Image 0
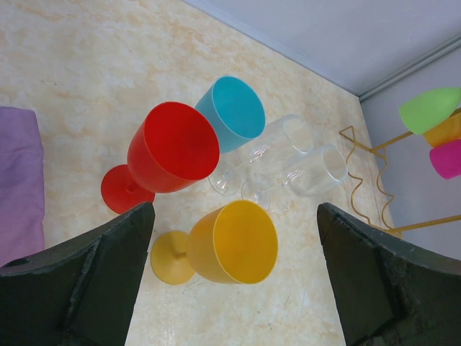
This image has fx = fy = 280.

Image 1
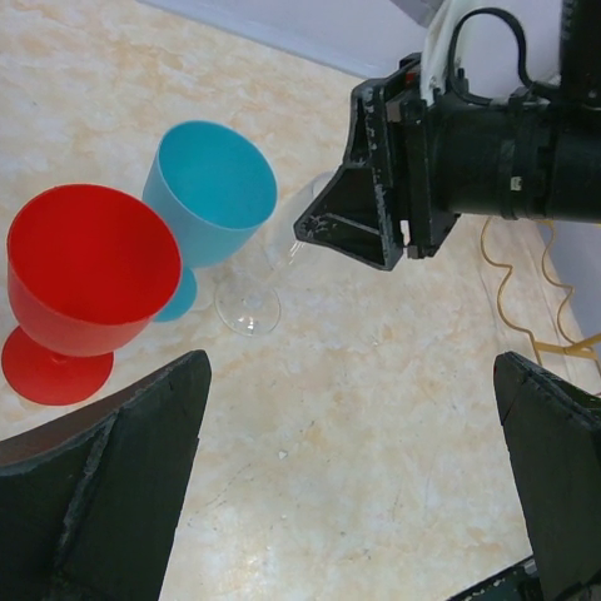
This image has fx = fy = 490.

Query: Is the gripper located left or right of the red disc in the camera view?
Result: right
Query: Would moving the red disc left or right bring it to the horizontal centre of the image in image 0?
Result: right
